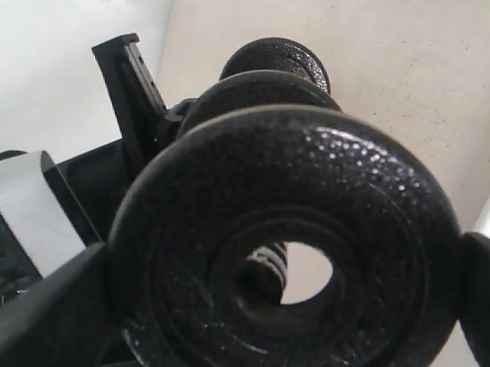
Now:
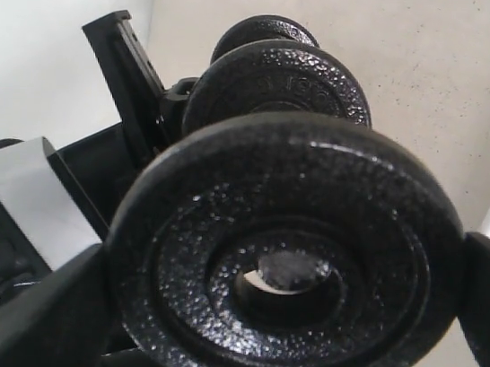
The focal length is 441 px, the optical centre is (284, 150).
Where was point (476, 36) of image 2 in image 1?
[464, 73]
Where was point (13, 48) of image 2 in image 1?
[32, 57]
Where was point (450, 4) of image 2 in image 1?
[441, 42]
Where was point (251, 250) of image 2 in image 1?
moved
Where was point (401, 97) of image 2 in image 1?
[394, 125]
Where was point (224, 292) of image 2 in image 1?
moved
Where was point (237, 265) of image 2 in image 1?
moved
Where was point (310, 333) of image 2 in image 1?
on the gripper
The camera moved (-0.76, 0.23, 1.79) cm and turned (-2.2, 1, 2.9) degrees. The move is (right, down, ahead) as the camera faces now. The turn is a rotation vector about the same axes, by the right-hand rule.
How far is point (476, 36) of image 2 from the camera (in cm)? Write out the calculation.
Match in image 1: (464, 73)
Lens distortion: small
With the camera's turn undone = (464, 73) rotated by (2.2, -1, -2.9) degrees = (452, 47)
Disparity in x = 452 - 476 = -24 px
Pixels from centre = 452 - 284 = 168 px
Depth = (focal length * move right - pixels from centre * move ahead) / disparity = (441 * (-0.76) - 168 * 1.79) / (-24) = (-335.16 - 300.72) / (-24) = -635.88 / (-24) = 26.5 cm
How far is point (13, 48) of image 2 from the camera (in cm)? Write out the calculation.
Match in image 1: (32, 57)
Lens distortion: small
With the camera's turn undone = (32, 57) rotated by (2.2, -1, -2.9) degrees = (15, 51)
Disparity in y = 51 - 48 = 3 px, too small to triangulate
Depth by eye ~ 71.0 cm
